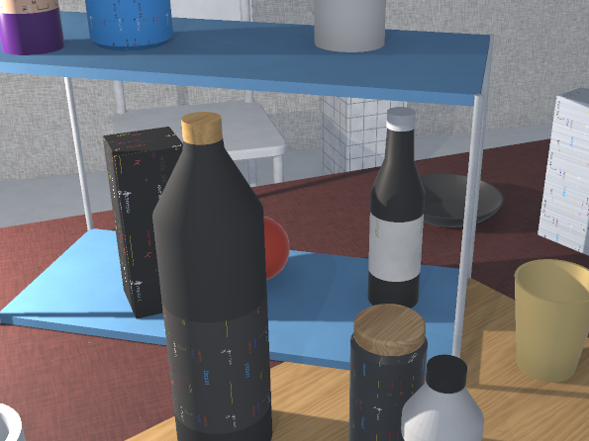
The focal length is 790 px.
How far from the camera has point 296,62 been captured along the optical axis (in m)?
0.76

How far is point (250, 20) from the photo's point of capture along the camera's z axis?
2320 millimetres

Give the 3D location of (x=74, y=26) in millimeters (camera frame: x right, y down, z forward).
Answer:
(-246, -218, 900)

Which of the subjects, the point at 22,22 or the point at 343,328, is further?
the point at 343,328

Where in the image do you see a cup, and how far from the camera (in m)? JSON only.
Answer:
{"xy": [553, 322], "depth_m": 0.753}

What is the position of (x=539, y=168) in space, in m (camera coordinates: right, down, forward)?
(0.412, -0.087, 1.302)

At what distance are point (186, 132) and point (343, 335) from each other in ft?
1.16

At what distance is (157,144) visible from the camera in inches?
33.11

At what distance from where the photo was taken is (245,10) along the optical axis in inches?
90.19

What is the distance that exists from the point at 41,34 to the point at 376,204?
1.248ft

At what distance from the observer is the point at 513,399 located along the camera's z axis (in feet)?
2.54

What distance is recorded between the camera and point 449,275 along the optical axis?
0.97m

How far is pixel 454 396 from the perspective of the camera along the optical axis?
0.57 m

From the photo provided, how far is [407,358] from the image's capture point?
64.1 centimetres

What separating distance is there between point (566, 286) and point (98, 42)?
54.2 cm

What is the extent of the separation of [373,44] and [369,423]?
0.37 m

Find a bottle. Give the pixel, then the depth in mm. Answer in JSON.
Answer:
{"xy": [214, 302], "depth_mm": 624}
